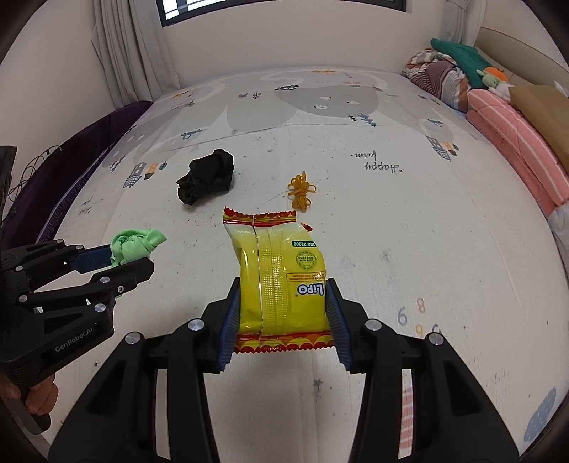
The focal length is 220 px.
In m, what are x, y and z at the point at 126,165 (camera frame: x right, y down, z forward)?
(-0.494, -0.201, 0.535)

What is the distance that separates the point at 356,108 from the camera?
1.909 feet

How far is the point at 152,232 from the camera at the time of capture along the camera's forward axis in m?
0.141

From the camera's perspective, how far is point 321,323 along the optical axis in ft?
0.337

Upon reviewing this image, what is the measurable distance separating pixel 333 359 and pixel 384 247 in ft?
0.580

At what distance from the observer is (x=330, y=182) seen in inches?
15.39

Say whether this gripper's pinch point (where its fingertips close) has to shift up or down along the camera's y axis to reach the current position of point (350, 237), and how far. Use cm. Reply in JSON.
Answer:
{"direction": "up", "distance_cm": 2.4}

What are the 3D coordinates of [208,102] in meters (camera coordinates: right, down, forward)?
(-0.302, -0.510, 0.743)

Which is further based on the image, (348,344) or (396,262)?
(396,262)

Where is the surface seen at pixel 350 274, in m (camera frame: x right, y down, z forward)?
(0.091, 0.062, 0.286)

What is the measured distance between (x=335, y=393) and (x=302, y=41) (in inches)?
56.91

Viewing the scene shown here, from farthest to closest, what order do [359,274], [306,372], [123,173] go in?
[123,173], [359,274], [306,372]

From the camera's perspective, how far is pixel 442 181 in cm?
37.3

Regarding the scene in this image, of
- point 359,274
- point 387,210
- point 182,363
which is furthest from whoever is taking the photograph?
point 387,210

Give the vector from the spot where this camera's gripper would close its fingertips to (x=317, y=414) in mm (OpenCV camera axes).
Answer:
(37, 176, 53)

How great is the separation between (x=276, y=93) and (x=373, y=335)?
855 millimetres

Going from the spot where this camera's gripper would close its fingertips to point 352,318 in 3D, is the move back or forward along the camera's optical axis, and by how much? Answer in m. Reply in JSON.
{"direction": "back", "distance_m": 0.049}

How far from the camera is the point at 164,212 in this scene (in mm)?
389

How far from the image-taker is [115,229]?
37.4 centimetres

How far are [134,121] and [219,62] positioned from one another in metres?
0.598

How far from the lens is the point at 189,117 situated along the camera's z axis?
66.6 centimetres

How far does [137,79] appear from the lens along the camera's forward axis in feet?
2.786

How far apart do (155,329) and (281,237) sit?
271 mm

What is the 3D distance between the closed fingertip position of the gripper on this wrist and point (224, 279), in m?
0.192

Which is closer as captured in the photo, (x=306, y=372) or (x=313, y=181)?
(x=306, y=372)

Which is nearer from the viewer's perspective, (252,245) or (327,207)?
(252,245)

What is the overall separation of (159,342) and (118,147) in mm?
965
